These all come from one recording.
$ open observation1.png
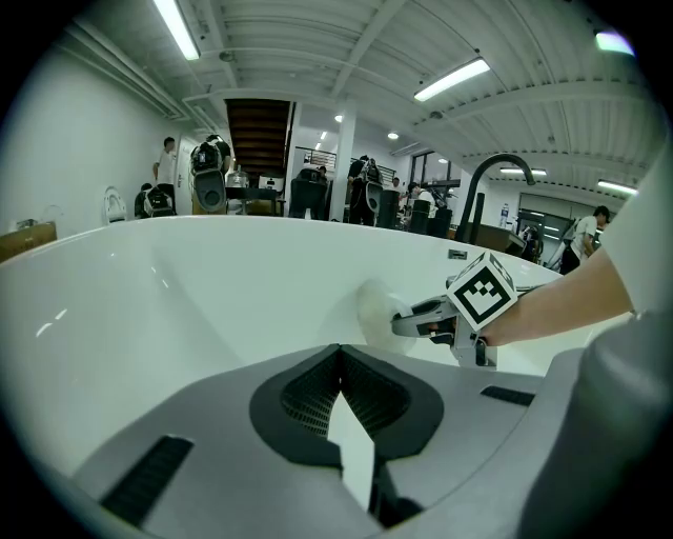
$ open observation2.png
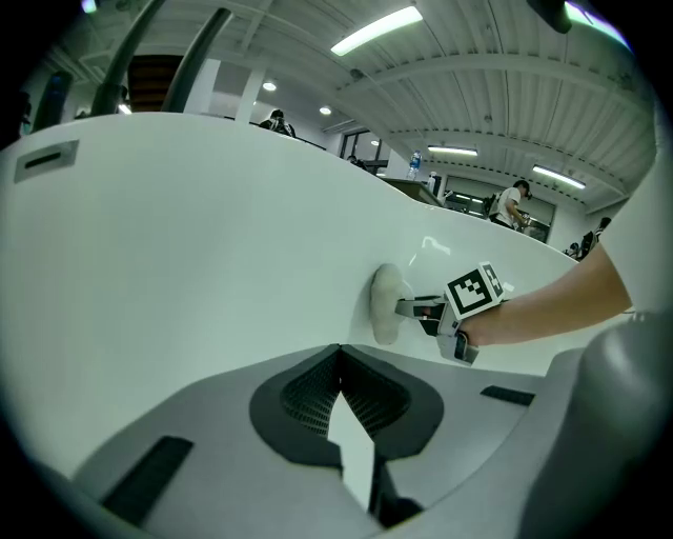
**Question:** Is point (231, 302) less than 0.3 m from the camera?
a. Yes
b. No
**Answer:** a.

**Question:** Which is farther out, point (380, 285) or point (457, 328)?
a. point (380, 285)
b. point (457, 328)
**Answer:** a.

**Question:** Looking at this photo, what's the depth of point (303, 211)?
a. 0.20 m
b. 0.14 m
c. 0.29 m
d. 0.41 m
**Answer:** a.

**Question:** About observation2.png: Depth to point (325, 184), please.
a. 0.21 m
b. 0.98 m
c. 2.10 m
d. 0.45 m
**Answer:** a.

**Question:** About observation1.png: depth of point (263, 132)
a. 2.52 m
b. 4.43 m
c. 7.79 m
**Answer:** a.

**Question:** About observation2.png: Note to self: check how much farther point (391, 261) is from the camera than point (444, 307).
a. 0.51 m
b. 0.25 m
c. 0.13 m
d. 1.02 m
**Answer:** c.

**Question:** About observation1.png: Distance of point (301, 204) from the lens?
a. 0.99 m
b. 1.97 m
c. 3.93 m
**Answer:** b.

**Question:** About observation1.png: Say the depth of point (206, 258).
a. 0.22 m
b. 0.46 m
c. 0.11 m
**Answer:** a.

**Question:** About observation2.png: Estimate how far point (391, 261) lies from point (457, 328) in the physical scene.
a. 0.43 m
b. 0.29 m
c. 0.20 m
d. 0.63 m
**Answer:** c.

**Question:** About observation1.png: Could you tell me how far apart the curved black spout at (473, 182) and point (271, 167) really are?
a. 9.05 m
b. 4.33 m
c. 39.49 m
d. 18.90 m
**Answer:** b.

